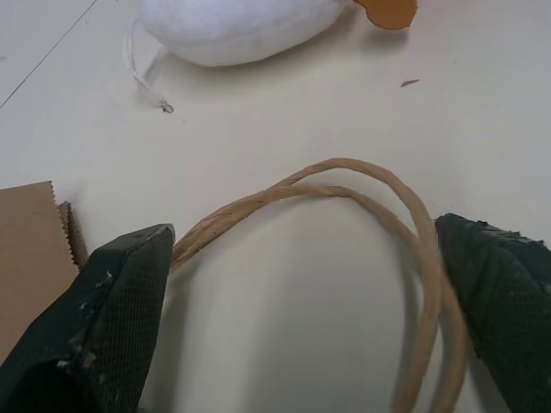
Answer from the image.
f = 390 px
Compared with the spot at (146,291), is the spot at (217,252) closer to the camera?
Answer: nope
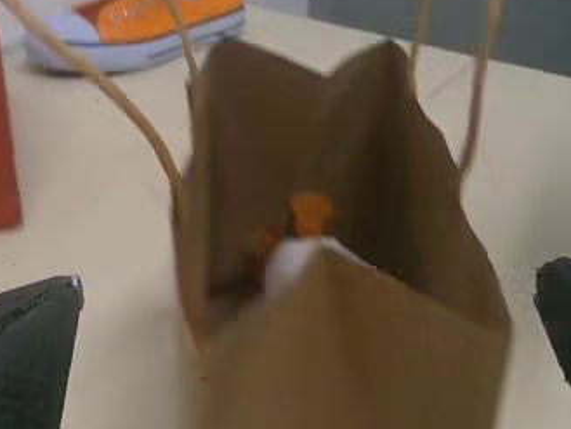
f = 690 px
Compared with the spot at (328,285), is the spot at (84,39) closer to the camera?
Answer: nope
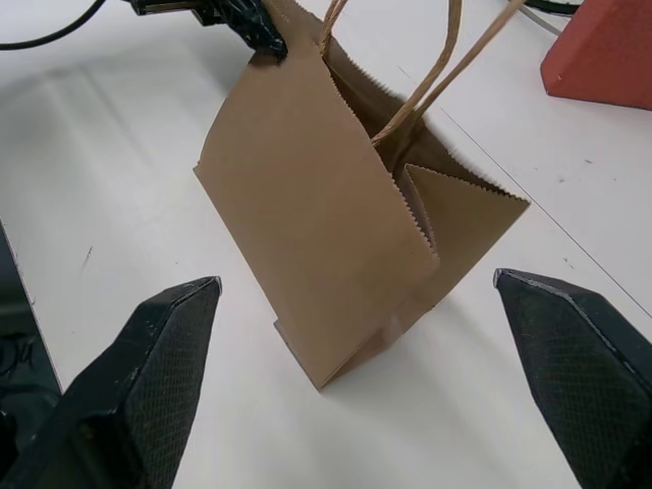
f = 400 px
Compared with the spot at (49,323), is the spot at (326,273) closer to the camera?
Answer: yep
